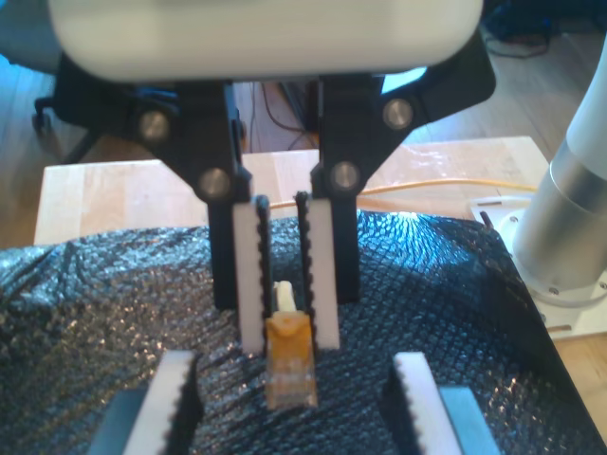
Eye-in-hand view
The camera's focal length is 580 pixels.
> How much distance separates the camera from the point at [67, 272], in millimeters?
Approx. 467 mm.
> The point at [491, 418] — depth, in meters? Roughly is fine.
Approx. 0.42 m.
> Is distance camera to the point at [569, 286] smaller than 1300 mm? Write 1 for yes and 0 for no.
1
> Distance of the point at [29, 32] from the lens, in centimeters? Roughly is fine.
Approx. 125 cm.
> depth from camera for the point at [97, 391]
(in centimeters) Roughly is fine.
Approx. 41 cm.
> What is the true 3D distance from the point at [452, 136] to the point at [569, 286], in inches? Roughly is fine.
Approx. 59 in.
